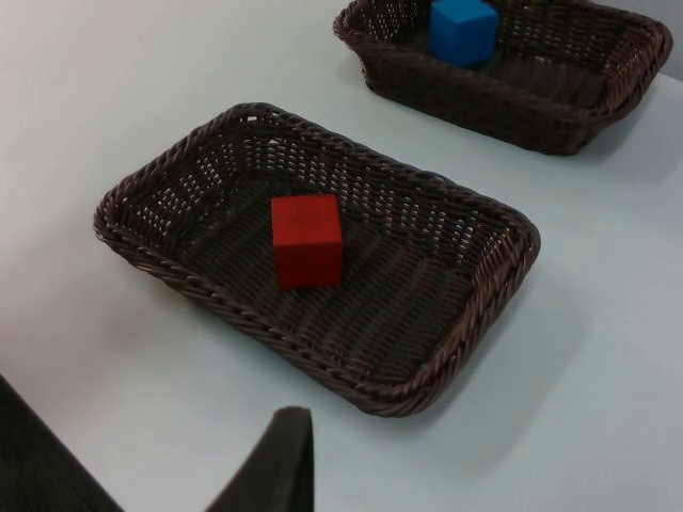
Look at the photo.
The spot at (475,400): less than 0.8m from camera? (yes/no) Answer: Yes.
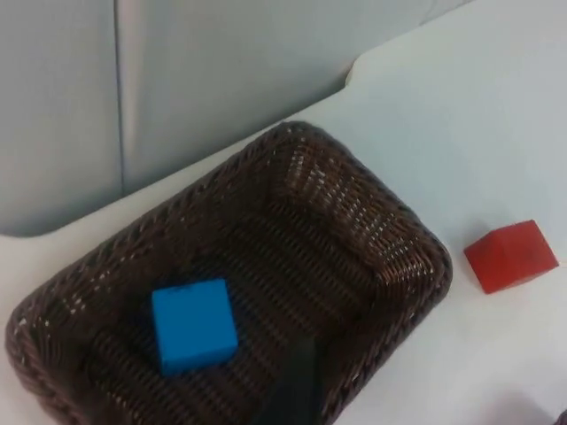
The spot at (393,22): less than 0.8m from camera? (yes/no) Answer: Yes.
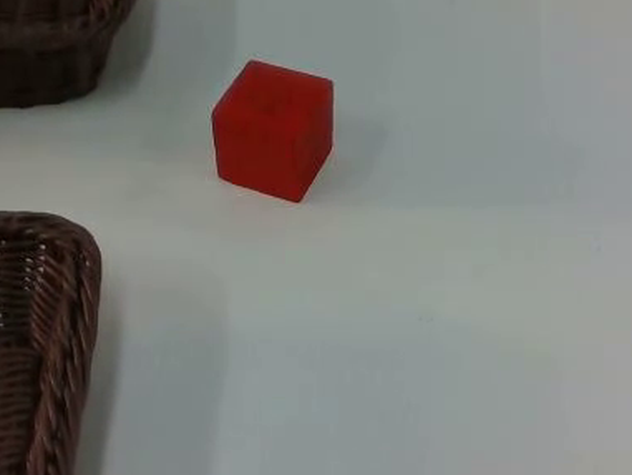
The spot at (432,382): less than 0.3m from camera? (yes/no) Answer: No.
